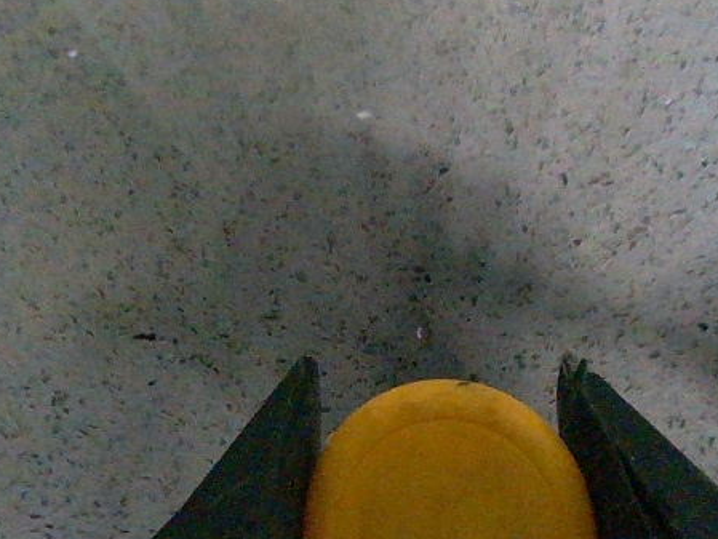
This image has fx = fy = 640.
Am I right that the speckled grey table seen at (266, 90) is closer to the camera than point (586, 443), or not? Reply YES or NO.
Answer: NO
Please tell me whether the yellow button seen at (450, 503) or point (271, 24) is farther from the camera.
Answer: Point (271, 24)
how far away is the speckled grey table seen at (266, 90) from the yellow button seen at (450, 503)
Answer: 15.7 centimeters
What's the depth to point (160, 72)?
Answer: 21.1 centimeters
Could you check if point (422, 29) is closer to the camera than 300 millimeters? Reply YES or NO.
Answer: YES
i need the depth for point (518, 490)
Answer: 8.0 centimeters
